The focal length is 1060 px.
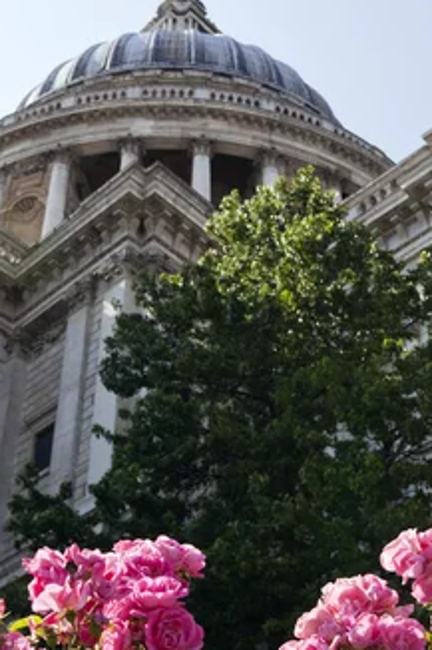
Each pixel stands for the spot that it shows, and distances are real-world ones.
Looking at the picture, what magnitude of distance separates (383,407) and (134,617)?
704cm

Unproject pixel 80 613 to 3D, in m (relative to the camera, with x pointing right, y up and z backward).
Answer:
(-0.60, -1.28, -4.71)

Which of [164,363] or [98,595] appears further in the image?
[164,363]

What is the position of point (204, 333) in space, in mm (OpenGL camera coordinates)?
(-153, -114, -13538)

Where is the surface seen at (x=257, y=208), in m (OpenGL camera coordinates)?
(0.61, 1.69, -15.43)

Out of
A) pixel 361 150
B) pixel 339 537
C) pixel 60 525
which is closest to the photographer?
pixel 339 537

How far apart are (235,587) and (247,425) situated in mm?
2447

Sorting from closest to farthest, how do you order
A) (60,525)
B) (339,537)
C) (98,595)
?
(98,595) < (339,537) < (60,525)

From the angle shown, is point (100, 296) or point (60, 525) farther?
point (100, 296)

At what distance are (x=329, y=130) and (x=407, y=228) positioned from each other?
2338 cm

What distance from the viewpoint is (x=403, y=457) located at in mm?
11949

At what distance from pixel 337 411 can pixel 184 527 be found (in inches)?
94.4

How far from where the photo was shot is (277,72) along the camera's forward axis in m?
49.1

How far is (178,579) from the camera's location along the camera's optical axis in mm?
4919

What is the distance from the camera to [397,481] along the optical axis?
36.9 ft

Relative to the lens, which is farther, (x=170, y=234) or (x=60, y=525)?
(x=170, y=234)

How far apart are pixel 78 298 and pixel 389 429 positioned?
1056cm

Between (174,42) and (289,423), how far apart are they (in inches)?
1554

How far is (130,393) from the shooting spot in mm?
14318

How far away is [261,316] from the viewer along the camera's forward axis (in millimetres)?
13313

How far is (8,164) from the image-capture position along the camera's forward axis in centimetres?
4125

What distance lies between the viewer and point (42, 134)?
137 feet

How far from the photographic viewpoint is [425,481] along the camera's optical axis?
37.6 ft
